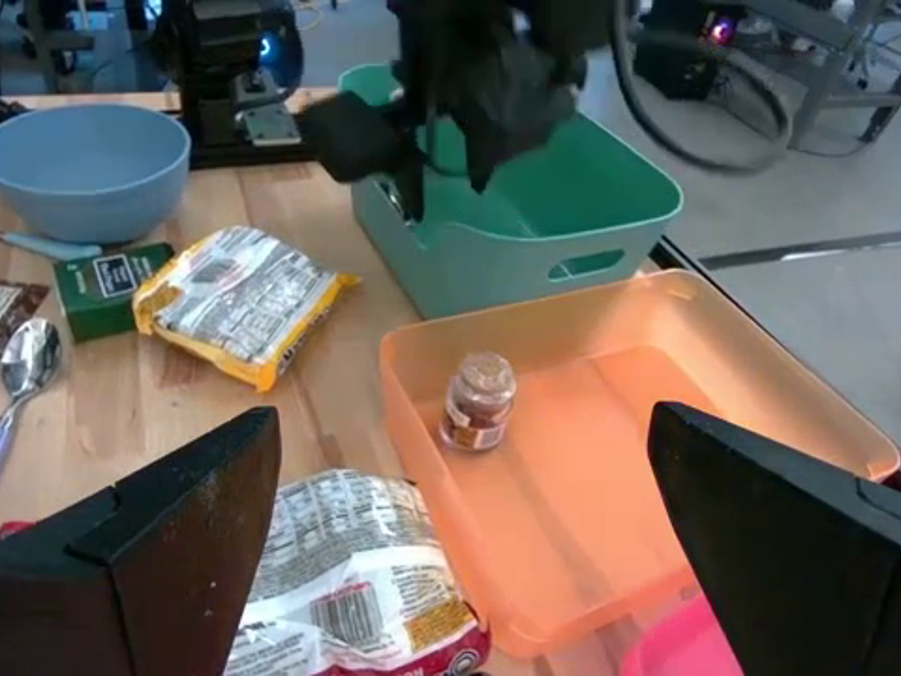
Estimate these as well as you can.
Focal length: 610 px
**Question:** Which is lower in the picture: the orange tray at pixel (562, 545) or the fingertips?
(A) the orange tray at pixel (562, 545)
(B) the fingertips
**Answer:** A

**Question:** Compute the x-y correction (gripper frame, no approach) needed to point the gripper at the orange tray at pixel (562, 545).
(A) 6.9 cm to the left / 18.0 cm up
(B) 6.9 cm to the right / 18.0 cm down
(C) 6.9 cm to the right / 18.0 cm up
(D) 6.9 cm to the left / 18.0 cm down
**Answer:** B

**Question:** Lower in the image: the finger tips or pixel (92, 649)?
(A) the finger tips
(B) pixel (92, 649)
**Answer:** B

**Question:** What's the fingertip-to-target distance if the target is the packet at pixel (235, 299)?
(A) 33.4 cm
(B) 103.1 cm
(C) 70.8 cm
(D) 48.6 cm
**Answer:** A

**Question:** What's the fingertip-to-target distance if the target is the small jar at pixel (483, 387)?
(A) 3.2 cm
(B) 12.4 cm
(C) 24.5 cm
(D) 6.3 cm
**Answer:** C

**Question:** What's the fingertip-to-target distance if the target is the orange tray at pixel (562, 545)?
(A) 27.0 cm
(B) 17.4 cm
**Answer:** A

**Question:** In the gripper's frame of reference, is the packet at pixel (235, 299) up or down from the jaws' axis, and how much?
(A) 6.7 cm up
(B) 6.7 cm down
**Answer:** B

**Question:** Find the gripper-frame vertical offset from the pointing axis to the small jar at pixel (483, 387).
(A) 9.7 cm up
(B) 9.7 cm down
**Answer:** B

